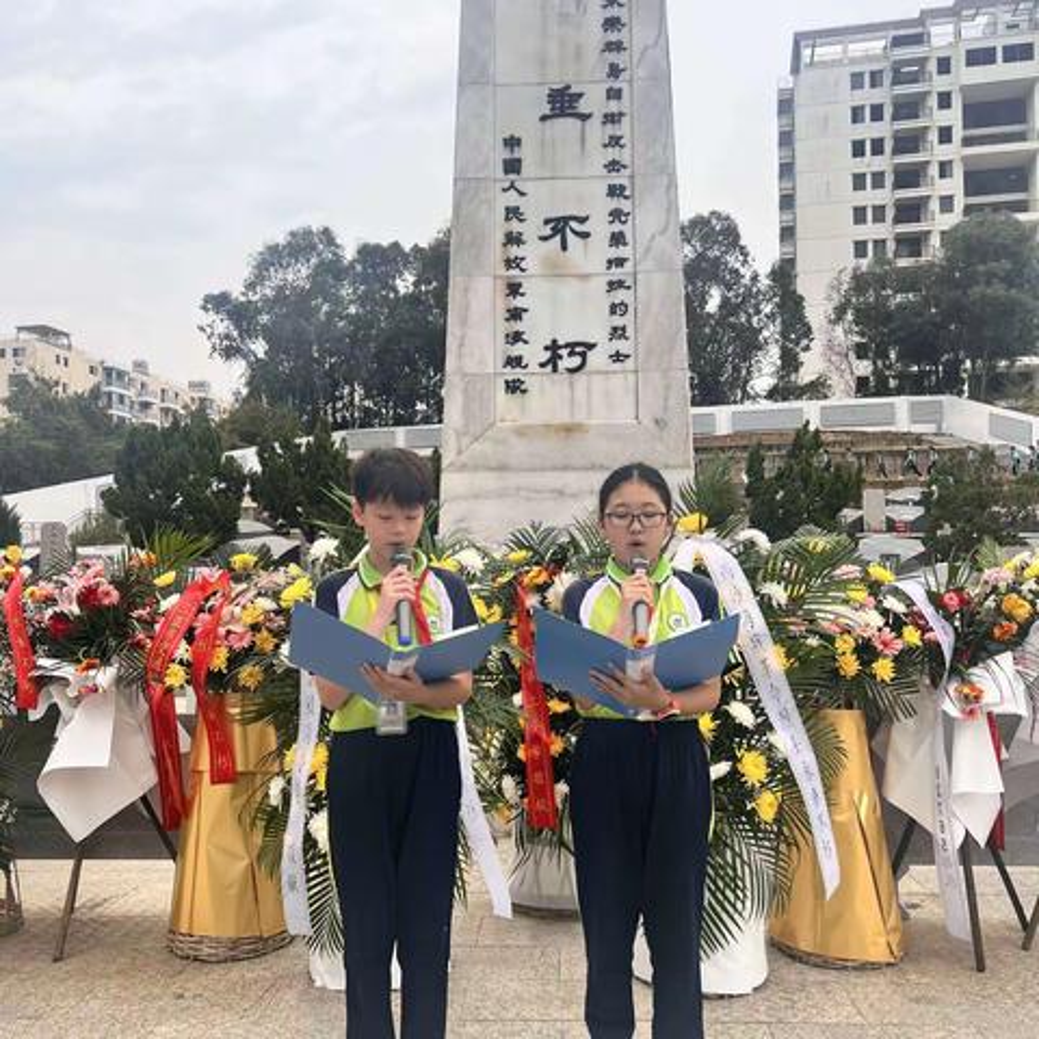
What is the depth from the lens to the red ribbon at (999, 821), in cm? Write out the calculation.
Edges: (993, 713), (998, 850)
True size parallel to the image plane ≈ 38.4 cm
Size in pixels = √((998 − 993)² + (850 − 713)²) = 137 px
Focal length ≈ 1070 px
Distance from the camera = focal length × true size / size in pixels = 1070 × 38.4 / 137 = 299.9 cm
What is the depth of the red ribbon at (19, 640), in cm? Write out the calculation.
Edges: (11, 575), (29, 711)
True size parallel to the image plane ≈ 36.7 cm
Size in pixels = √((29 − 11)² + (711 − 575)²) = 137 px
Distance from the camera = focal length × true size / size in pixels = 1070 × 36.7 / 137 = 286.6 cm
